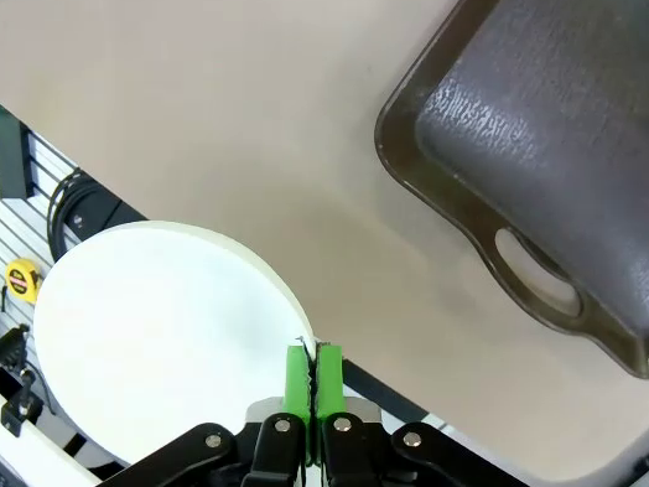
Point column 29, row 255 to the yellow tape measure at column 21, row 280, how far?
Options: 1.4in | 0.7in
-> 1.4in
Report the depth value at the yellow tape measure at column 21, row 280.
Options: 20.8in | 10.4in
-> 20.8in
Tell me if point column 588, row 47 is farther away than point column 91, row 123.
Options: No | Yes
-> No
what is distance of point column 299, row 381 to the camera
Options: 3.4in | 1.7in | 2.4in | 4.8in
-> 4.8in
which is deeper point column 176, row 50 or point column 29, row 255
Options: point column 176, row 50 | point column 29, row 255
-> point column 29, row 255
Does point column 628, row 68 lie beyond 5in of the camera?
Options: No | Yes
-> Yes
